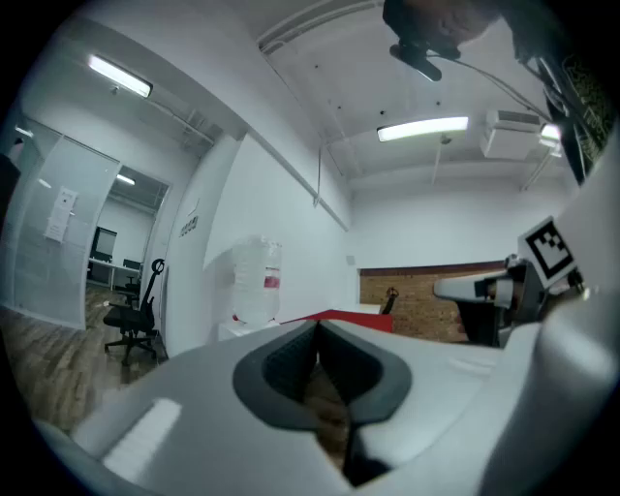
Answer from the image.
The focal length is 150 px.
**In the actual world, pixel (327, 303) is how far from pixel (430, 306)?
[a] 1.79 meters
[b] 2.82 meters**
[a]

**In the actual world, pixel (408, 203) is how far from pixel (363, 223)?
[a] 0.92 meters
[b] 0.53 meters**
[a]

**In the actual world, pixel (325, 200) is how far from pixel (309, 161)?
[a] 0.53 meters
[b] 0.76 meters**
[a]

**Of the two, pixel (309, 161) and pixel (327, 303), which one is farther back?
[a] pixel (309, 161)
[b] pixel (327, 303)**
[b]

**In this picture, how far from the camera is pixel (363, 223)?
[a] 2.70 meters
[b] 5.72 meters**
[a]

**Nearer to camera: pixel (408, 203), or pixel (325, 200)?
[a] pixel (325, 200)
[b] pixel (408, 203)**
[a]

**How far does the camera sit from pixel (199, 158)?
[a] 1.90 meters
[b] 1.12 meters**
[a]

